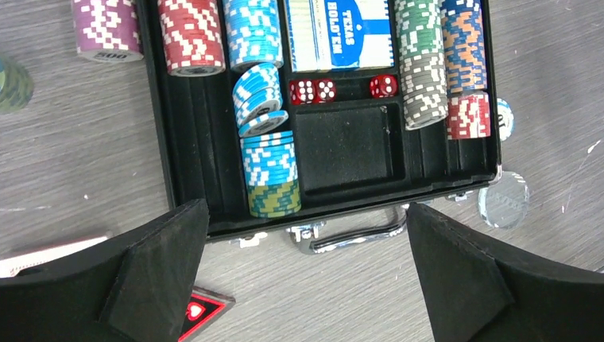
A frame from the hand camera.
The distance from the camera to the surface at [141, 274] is 93 millimeters.
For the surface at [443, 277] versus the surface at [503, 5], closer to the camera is the surface at [443, 277].
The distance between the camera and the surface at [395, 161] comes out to 312 millimeters.
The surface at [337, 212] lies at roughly 278 millimeters from the camera.
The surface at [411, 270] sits 341 millimeters from the camera.
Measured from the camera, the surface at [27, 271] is 76 millimeters away.
